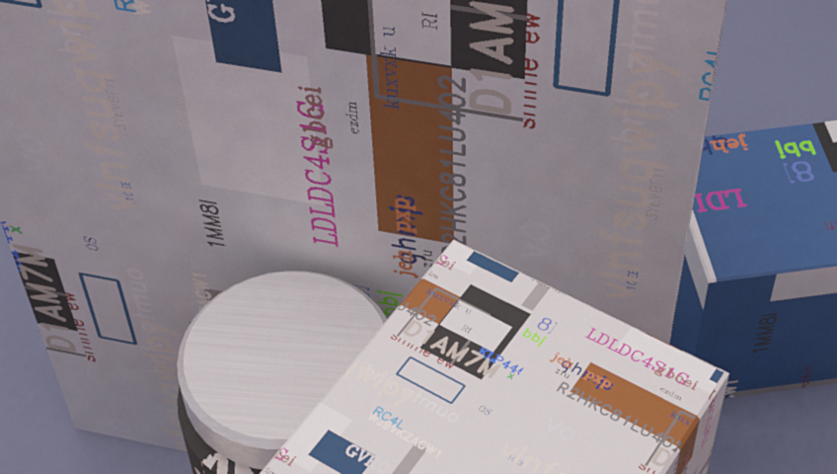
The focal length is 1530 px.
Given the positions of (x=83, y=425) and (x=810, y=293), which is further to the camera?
(x=83, y=425)

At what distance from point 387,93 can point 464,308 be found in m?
0.075

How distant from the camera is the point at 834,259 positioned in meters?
0.512

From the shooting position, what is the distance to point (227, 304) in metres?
0.438

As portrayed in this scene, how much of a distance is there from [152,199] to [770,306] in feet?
0.707

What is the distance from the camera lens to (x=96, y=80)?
0.412 meters

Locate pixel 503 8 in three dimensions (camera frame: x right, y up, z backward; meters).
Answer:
(0.020, 0.053, -0.357)

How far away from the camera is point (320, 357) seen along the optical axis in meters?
0.425

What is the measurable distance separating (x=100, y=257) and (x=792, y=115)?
0.323m

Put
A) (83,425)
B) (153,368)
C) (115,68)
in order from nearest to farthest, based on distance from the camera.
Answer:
1. (115,68)
2. (153,368)
3. (83,425)

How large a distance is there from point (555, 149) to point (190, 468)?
0.745 ft

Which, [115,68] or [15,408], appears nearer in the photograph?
[115,68]

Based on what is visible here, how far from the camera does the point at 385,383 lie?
1.064ft

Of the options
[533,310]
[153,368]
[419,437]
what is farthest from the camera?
[153,368]

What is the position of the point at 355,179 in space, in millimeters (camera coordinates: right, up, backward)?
(-17, 16, -416)

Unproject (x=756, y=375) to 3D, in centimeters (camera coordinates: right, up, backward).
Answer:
(12.3, -5.0, -55.6)

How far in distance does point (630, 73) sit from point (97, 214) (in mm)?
178

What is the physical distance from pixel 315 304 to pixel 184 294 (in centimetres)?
6.1

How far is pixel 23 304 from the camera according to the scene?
60.2cm

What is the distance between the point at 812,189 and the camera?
1.748 feet

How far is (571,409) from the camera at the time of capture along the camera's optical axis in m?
0.319

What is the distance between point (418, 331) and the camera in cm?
33.3
